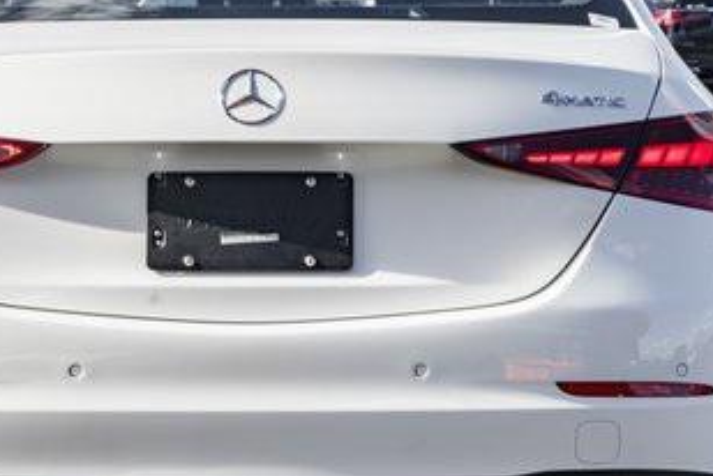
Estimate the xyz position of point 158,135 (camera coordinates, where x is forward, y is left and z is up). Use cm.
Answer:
(409, 34, 18)

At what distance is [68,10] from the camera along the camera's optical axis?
457 centimetres

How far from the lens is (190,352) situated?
4089 millimetres

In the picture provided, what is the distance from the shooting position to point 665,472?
425cm

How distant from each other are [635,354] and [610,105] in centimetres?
44

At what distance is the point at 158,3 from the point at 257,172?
2.26ft

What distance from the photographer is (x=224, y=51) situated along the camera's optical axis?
4.16 m

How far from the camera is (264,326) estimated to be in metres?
4.11

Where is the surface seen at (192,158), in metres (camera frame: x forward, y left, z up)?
(4.14, 0.28, 0.14)

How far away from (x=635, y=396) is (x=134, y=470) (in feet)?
2.90

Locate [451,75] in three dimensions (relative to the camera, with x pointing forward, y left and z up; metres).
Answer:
(4.19, -0.17, 0.29)

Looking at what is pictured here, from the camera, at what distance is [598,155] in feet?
13.9

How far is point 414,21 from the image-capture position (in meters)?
4.47

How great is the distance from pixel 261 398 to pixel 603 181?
719 mm

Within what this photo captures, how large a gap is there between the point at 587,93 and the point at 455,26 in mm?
333

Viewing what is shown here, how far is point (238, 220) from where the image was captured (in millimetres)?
4139

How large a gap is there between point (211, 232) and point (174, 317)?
0.16 m

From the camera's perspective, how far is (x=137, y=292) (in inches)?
162
